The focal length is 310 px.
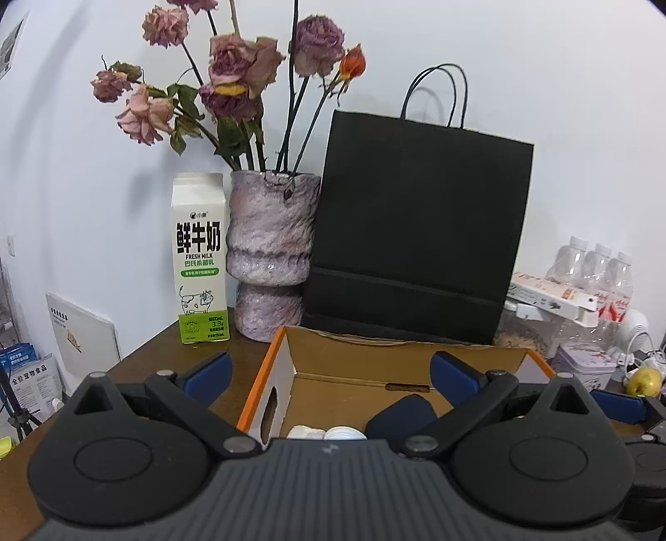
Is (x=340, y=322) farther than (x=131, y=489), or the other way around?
(x=340, y=322)

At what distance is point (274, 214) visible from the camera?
1.209 ft

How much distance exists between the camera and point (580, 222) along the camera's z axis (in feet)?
1.28

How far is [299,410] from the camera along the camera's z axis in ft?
1.02

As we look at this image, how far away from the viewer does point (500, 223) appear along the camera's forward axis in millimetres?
320

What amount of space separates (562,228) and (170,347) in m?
0.63

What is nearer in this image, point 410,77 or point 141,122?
point 141,122

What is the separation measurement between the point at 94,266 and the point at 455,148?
0.83 metres

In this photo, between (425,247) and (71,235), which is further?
(71,235)

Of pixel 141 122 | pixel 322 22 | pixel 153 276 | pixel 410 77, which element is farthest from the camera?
pixel 153 276

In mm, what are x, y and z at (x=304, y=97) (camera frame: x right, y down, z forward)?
(-42, -284, 432)

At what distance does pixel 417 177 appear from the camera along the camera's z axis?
33.7 centimetres

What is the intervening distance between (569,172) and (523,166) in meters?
0.19

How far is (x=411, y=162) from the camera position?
0.34 metres

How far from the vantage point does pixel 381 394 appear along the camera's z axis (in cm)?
35.2

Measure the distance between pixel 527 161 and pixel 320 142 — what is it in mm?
302

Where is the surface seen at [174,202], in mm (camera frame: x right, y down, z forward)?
(-194, -93, 342)

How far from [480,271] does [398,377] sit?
164mm

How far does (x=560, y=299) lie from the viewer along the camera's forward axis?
0.31m

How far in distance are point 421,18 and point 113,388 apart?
56.9 cm

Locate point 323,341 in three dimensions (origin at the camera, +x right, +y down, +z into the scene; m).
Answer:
(-0.009, 0.074, 0.352)

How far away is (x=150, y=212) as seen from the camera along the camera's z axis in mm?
552

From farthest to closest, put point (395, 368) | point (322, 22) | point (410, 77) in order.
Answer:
point (410, 77) → point (395, 368) → point (322, 22)
